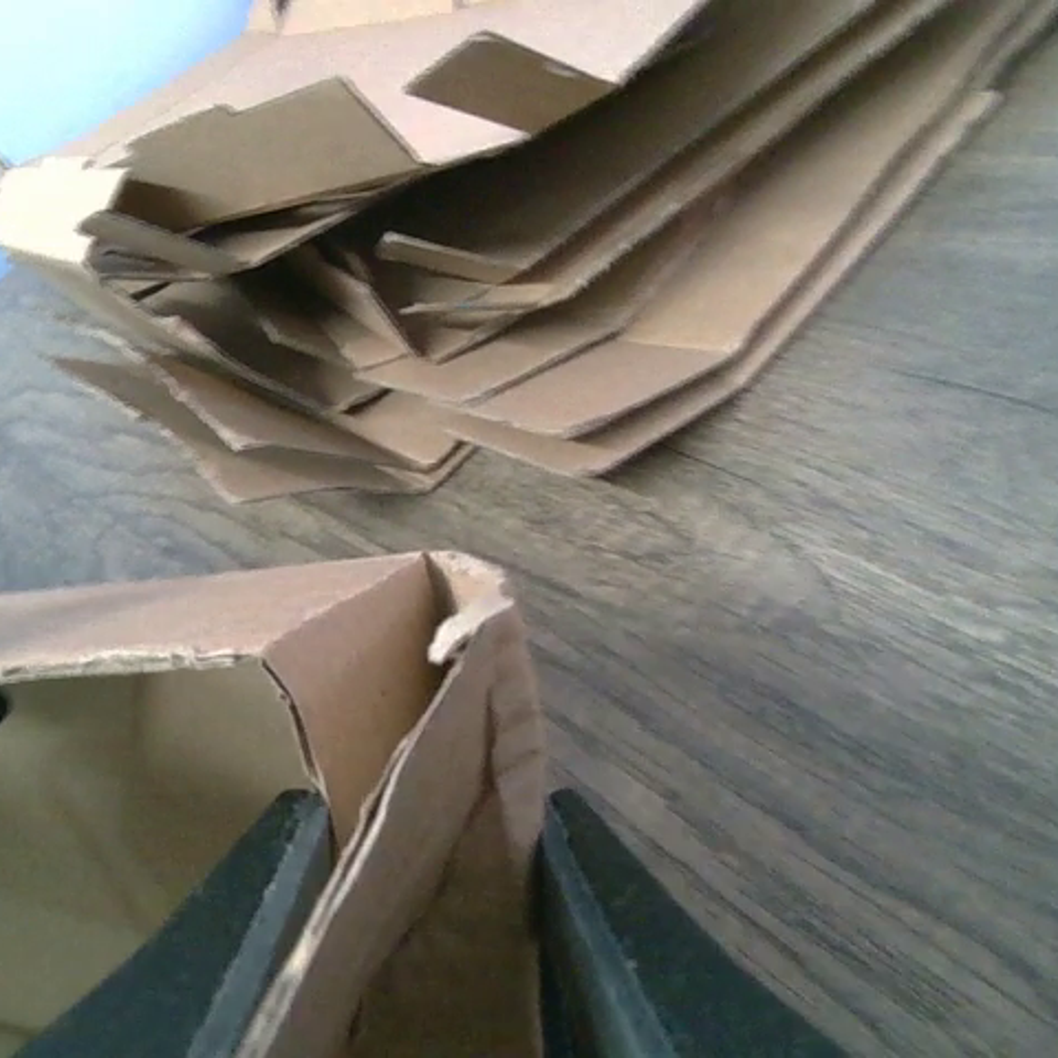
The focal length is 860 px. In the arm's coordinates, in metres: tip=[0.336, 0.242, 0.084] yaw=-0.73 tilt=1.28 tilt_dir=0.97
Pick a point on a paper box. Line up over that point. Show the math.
Paper box: pixel (369, 682)
Where the gripper would land: (426, 839)
Gap right in the picture ≈ -0.002 m
Gap up in the picture ≈ 0.013 m
Picture right, in the arm's axes = (cos(yaw), sin(yaw)) = (cos(-0.73), sin(-0.73)) = (0.745, -0.667)
Picture up, in the arm's axes = (-sin(yaw), cos(yaw)) = (0.667, 0.745)
Move = gap right · picture right + gap up · picture up = -0.002 · (0.745, -0.667) + 0.013 · (0.667, 0.745) = (0.007, 0.011) m
Goal = tip + move = (0.336, 0.242) + (0.007, 0.011) = (0.343, 0.253) m
Length of the move = √(0.007² + 0.011²) = 0.013 m
Lined up before moving (within 0.02 m)? 0.013 < 0.02, so yes
